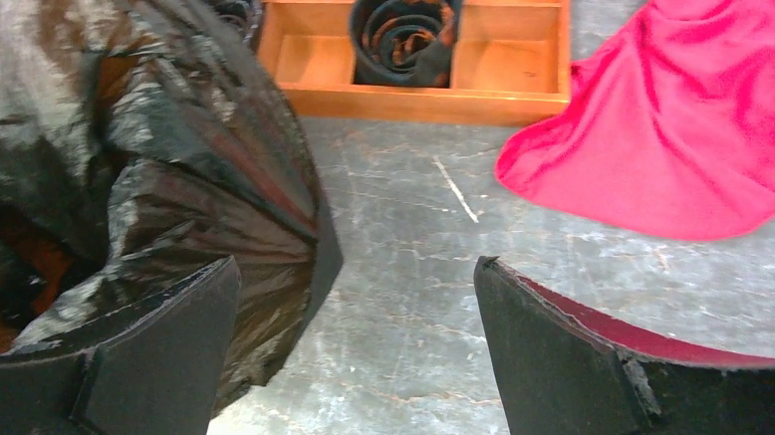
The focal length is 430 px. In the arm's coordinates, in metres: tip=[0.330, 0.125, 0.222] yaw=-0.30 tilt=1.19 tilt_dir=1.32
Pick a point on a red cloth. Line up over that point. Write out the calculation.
Red cloth: at (677, 127)
Spot straight below the gripper: (388, 314)
Error right in the picture ≈ 0.236 m
Error up in the picture ≈ 0.143 m
Picture right, in the arm's axes = (cos(yaw), sin(yaw)) = (cos(-0.30), sin(-0.30)) = (0.955, -0.296)
Picture up, in the arm's axes = (-sin(yaw), cos(yaw)) = (0.296, 0.955)
Move = error right × picture right + error up × picture up = 0.236 × (0.955, -0.296) + 0.143 × (0.296, 0.955) = (0.268, 0.067) m
Target = tip + move = (0.330, 0.125) + (0.268, 0.067) = (0.598, 0.192) m
Distance to move = √(0.268² + 0.067²) = 0.276 m
Lined up to begin with (within 0.02 m)? 0.276 ≥ 0.02, so no
